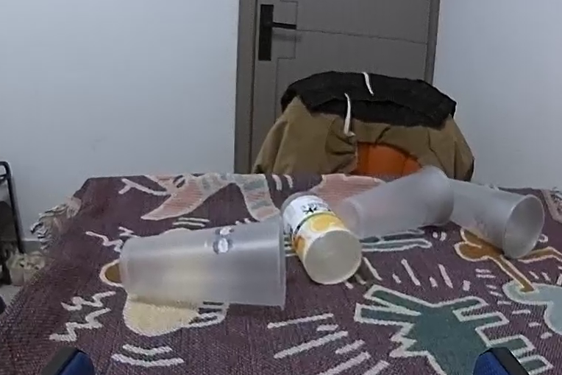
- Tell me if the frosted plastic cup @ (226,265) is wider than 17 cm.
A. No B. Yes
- A.
